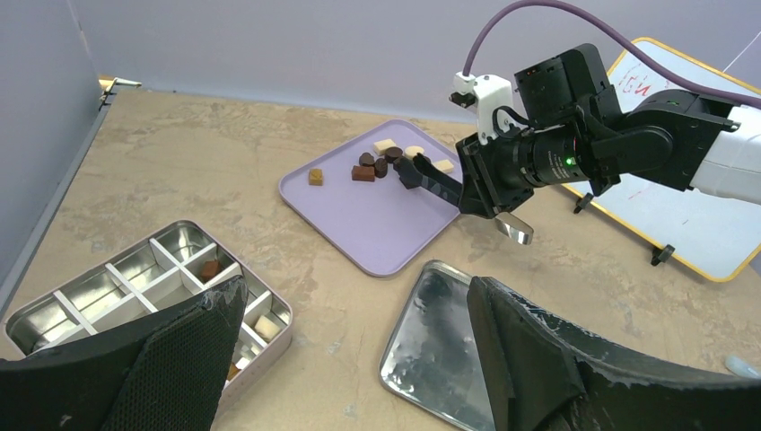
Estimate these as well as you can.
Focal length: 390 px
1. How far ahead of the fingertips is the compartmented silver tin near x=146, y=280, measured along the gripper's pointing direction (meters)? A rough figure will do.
0.15
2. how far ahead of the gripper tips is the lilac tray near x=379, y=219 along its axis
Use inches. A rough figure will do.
12
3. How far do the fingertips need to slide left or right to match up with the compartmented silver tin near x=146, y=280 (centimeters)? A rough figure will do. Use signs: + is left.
25
